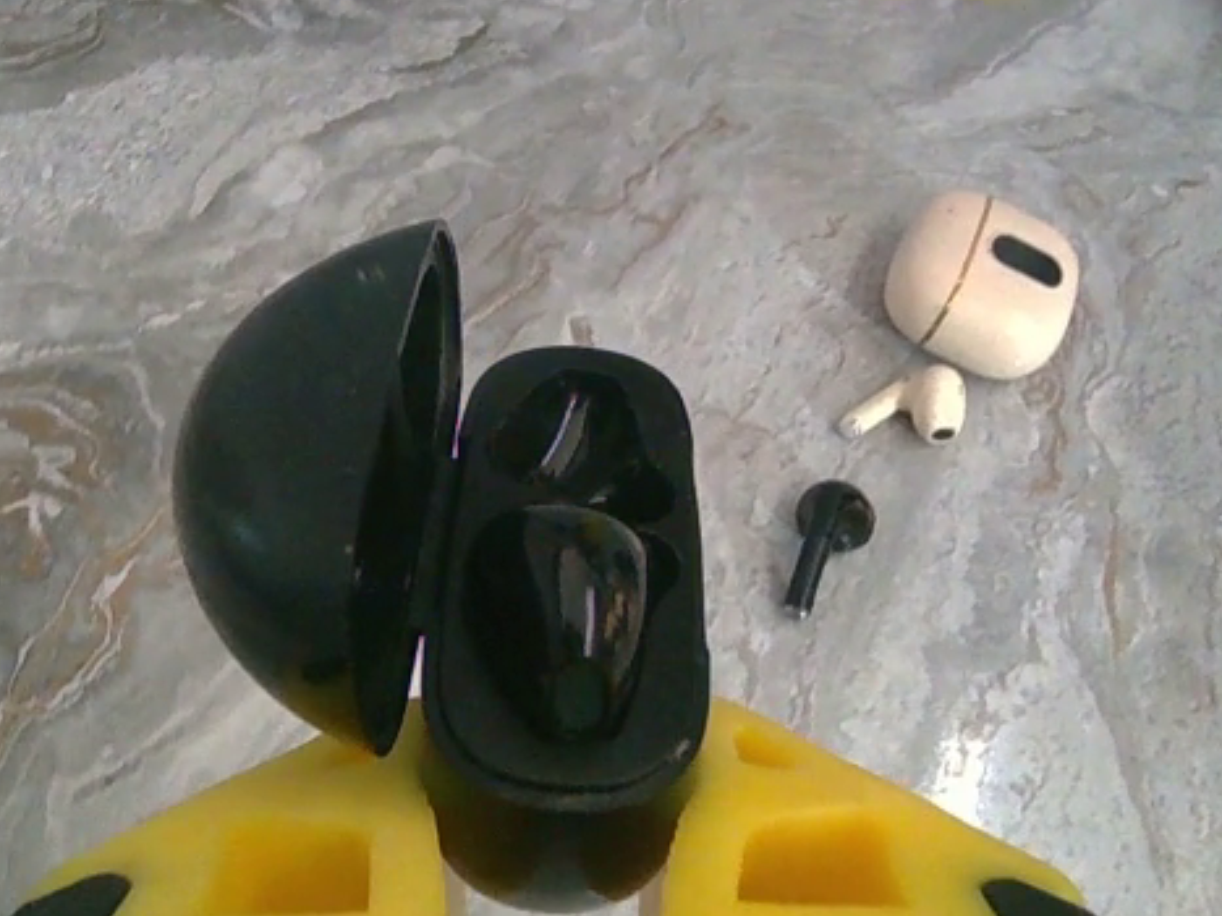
**Question:** Teleop here, how wide is the shut pale beige case @ [982, 283] so I can set the jaws?
**Answer:** 0.046 m.

**Question:** From where the camera stands, is the black charging case @ [566, 854] or the beige earbud closer?
**Answer:** The black charging case.

**Question:** Looking at this photo, what's the depth of the shut pale beige case @ [982, 283]?
**Answer:** 0.253 m.

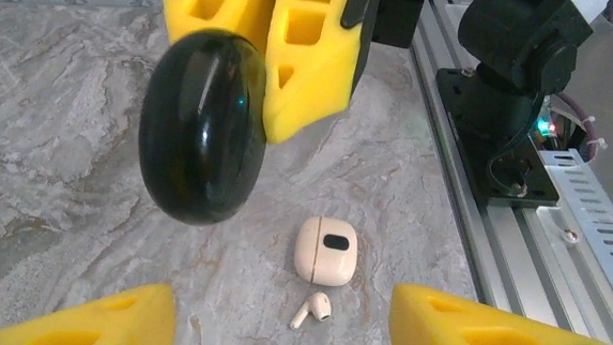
**Question:** Teleop here, how wide is the pale beige charging case so I can set the jaws?
**Answer:** 0.044 m.

**Question:** From where the camera stands, is the pale earbud or the glossy black oval pod closer?
**Answer:** The glossy black oval pod.

**Question:** Looking at this photo, what's the depth of the pale beige charging case?
**Answer:** 0.302 m.

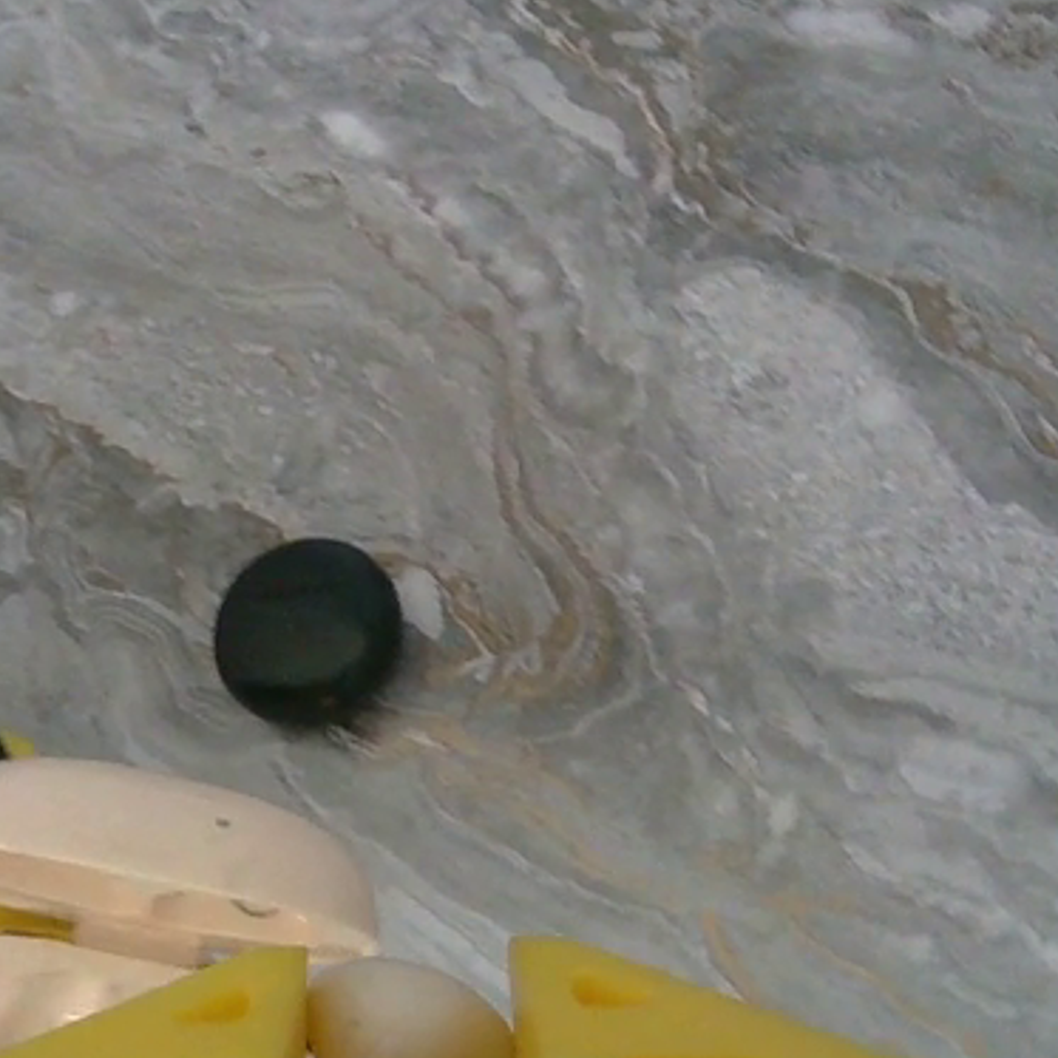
**Question:** Teleop here, how wide is the flat black round disc so I can set the jaws?
**Answer:** 0.048 m.

**Question:** Looking at this photo, what's the depth of the marble table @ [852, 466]?
**Answer:** 0.271 m.

